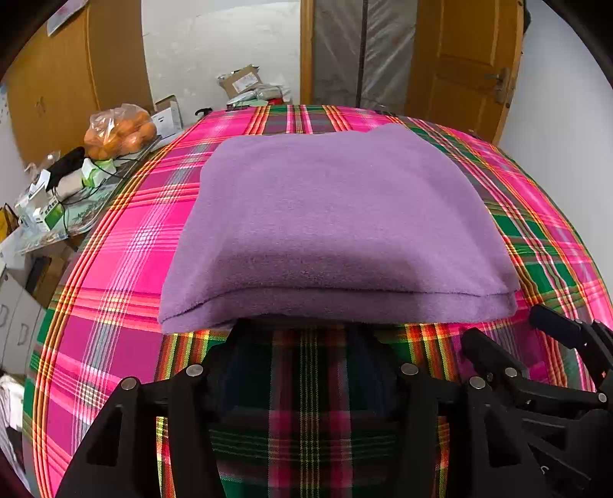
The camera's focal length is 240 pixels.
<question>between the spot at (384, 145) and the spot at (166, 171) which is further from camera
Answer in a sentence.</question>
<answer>The spot at (166, 171), it's more distant.</answer>
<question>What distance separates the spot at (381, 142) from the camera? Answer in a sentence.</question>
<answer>The spot at (381, 142) sits about 0.205 metres away.</answer>
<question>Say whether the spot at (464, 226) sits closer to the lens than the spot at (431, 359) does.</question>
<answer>No</answer>
